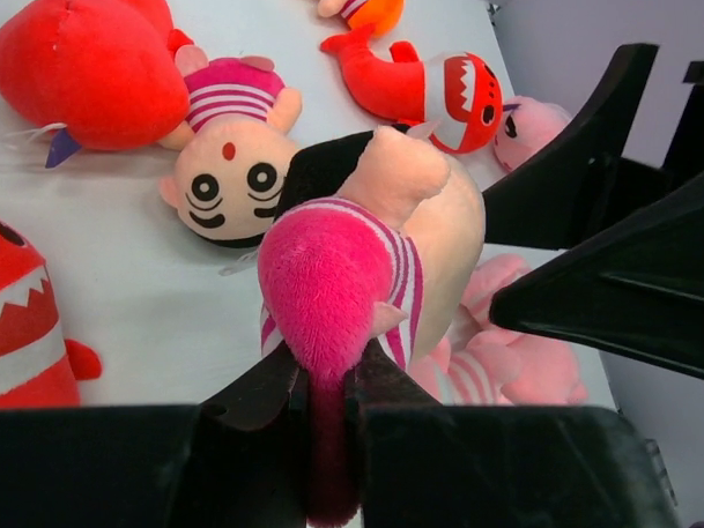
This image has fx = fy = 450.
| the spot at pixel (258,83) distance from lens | 39cm |
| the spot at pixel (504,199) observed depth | 23cm |
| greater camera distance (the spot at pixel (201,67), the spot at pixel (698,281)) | the spot at pixel (201,67) |
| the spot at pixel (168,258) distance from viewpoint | 37cm |
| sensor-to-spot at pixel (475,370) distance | 42cm |
